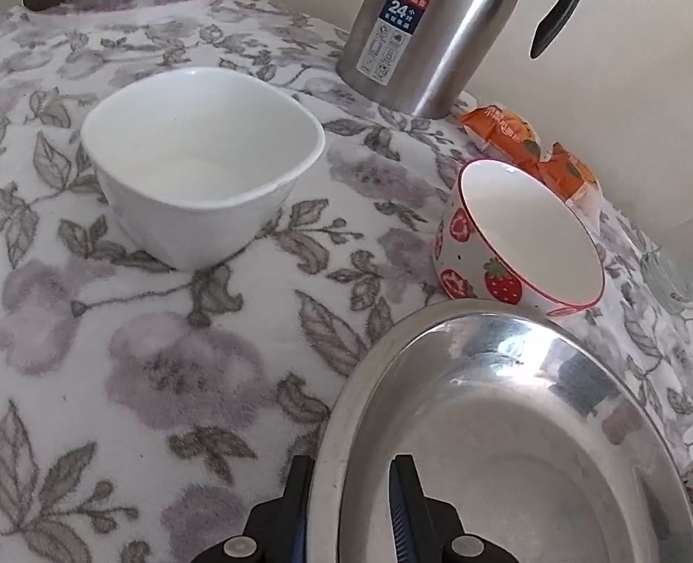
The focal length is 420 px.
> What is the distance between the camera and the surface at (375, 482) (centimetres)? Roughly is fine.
13
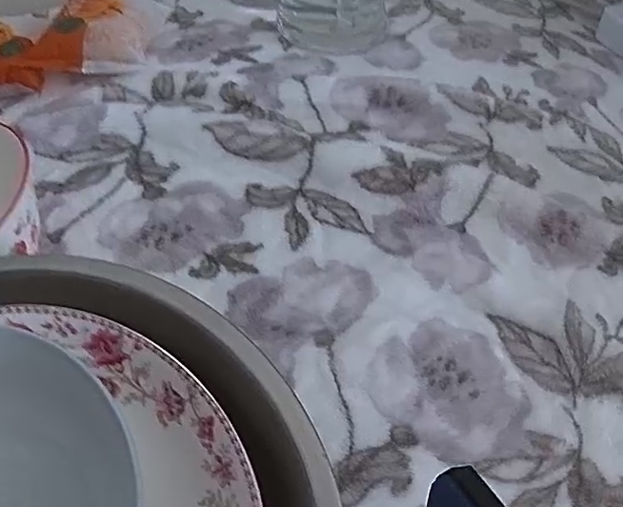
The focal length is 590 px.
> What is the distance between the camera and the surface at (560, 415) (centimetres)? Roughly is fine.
24
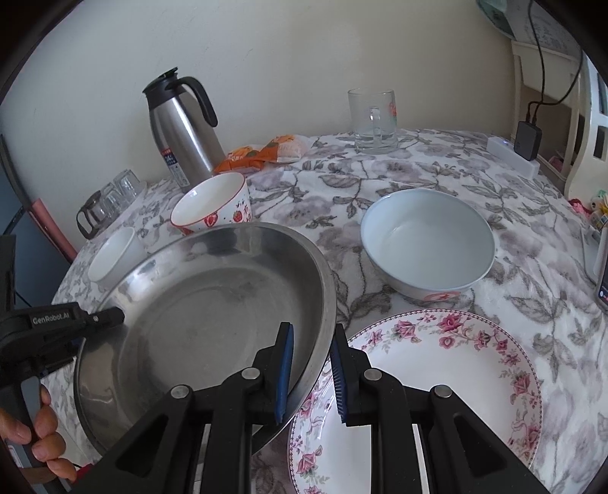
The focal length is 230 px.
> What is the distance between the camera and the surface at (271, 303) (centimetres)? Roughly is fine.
18
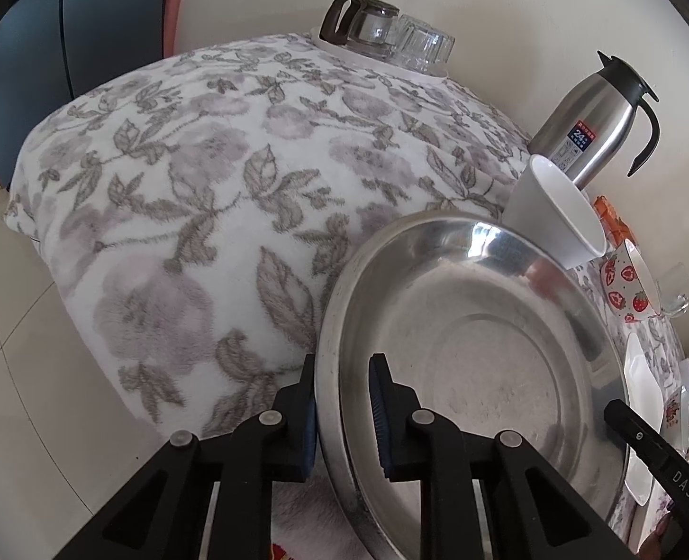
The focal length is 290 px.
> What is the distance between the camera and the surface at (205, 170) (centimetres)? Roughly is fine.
18
